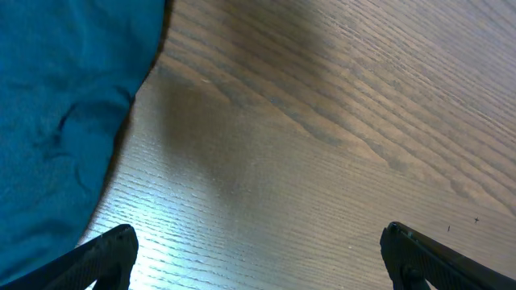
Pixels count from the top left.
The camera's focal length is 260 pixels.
How far must I translate sideways so my jaws align with the navy fabric at (x=56, y=105)?
=> left 12.0 cm
how much further does the gripper need to advance to be level with the navy fabric at (x=56, y=105)
=> 7.7 cm
